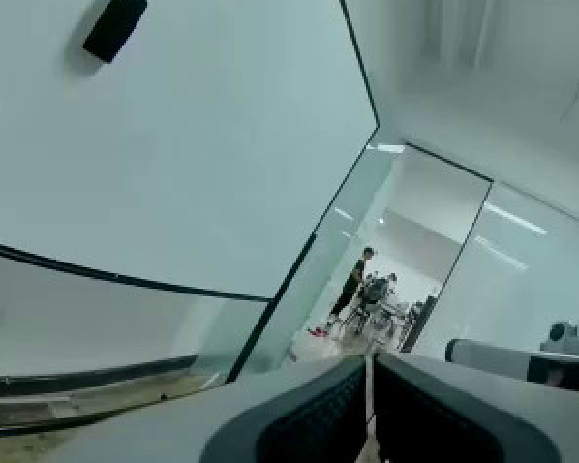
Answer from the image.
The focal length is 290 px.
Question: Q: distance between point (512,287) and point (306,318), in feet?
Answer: Around 5.1 feet.

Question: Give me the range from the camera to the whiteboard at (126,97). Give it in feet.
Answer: 1.5 feet from the camera.

